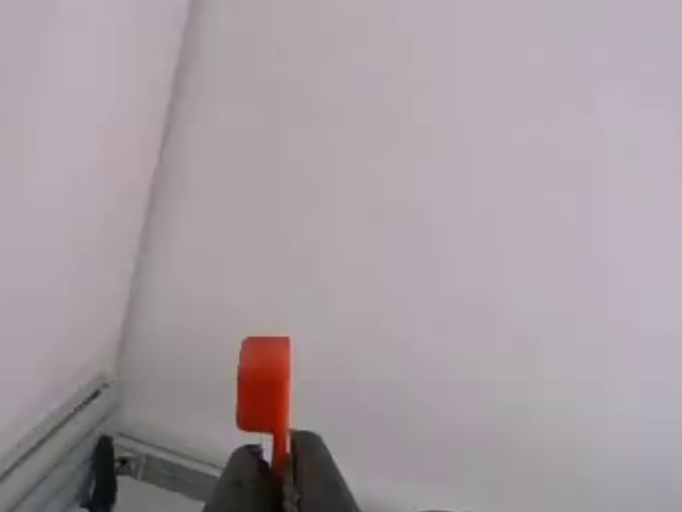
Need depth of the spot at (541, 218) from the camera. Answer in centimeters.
92.8 cm.

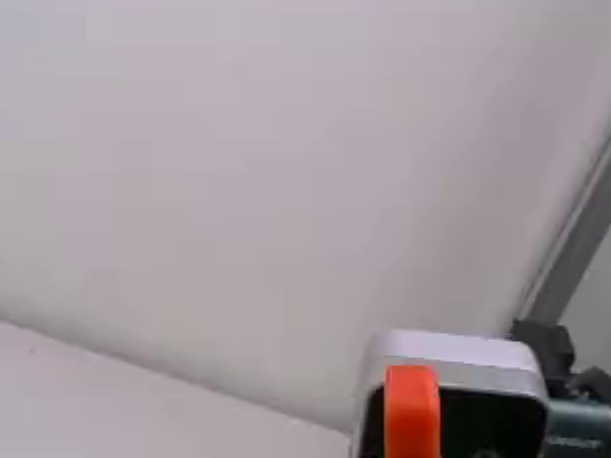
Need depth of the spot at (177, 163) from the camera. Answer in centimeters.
88.4 cm.

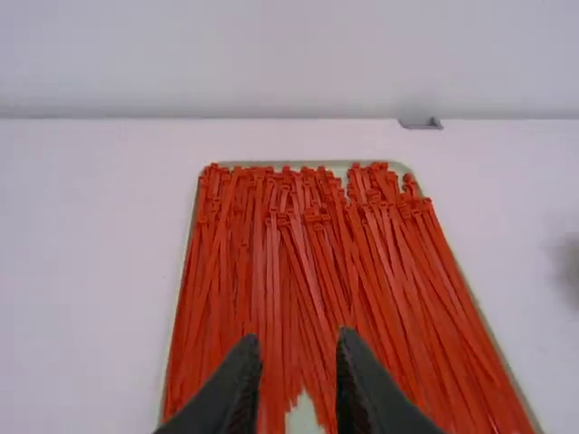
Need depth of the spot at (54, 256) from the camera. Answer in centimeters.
33.4 cm.

